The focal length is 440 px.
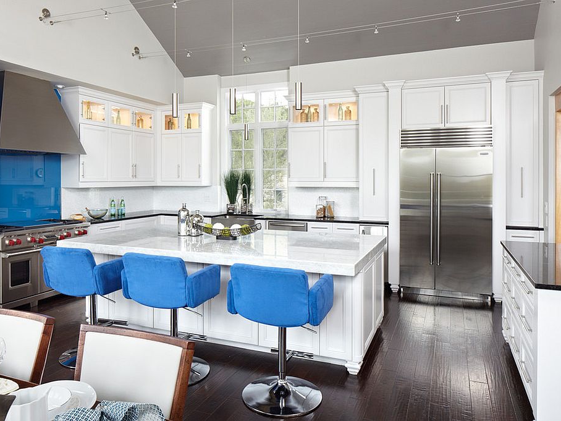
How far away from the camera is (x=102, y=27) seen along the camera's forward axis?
603cm

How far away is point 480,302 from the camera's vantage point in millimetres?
5415

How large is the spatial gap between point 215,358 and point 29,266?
2806 mm

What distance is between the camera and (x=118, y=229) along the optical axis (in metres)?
6.33

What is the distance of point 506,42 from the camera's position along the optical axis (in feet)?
19.3

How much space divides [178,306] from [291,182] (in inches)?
154

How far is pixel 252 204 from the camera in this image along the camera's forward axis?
7.53 m

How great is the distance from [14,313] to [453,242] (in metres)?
4.94

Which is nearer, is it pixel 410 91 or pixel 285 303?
pixel 285 303

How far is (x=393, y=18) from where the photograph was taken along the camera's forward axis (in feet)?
18.9

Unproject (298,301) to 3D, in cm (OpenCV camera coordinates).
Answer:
(11, 55, 265)

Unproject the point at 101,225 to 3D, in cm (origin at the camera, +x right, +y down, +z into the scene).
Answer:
(-247, 21, 602)

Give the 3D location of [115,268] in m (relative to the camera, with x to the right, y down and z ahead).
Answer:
(-1.32, 0.47, 3.50)

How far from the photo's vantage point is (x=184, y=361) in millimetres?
1476

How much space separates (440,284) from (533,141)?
2096 mm

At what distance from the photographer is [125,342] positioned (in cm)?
160

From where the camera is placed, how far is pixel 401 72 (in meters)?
6.36

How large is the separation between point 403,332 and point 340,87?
156 inches

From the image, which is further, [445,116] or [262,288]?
[445,116]

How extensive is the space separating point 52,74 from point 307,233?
12.0ft

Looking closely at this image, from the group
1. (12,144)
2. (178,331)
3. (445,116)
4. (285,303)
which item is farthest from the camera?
(445,116)

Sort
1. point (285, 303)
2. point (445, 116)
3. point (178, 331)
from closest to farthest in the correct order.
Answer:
point (285, 303) < point (178, 331) < point (445, 116)

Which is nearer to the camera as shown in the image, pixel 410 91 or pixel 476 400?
pixel 476 400
